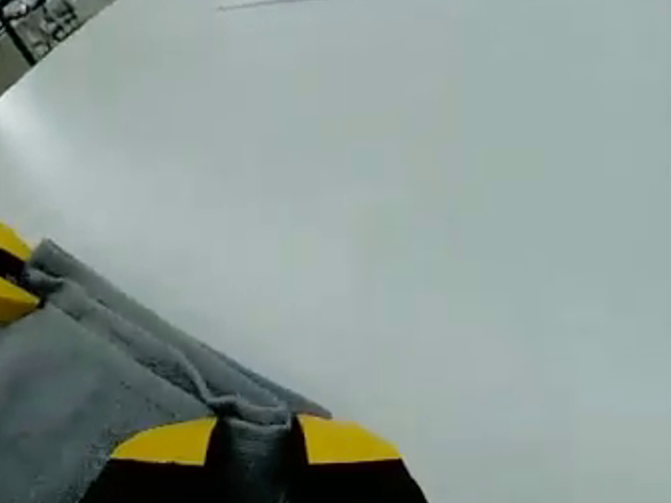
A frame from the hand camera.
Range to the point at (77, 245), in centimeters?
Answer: 23.0 cm.
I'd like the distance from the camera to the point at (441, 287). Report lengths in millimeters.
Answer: 161 mm.
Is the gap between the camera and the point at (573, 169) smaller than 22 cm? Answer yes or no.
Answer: Yes.
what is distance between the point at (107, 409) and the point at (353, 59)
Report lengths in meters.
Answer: 0.257 m.
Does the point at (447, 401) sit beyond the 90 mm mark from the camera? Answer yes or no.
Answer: Yes.
